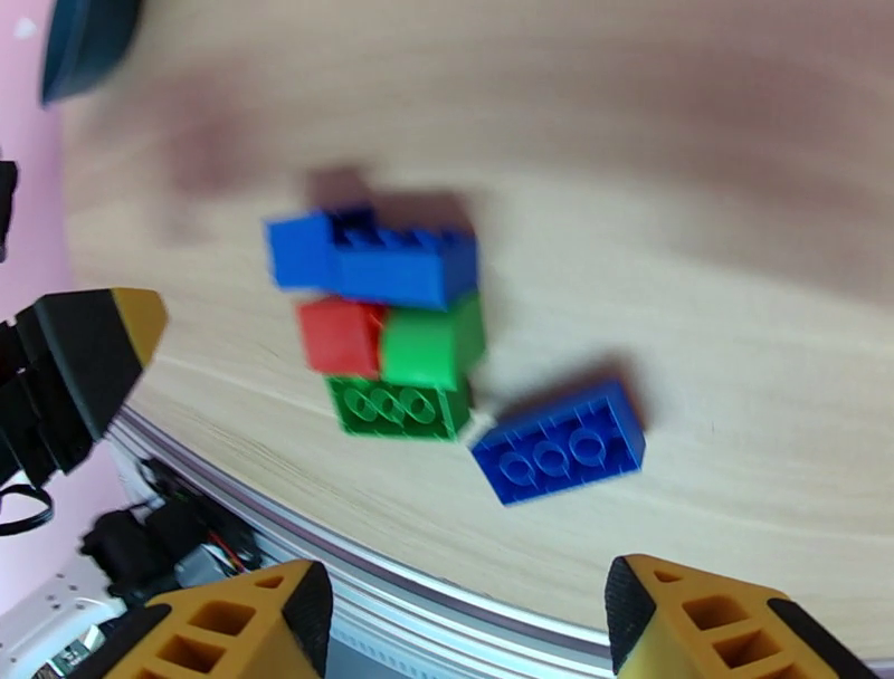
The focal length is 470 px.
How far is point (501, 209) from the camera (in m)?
0.172
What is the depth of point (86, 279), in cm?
39.9
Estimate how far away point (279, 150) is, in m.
0.209
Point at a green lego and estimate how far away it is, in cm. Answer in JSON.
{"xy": [429, 347], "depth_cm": 17.3}
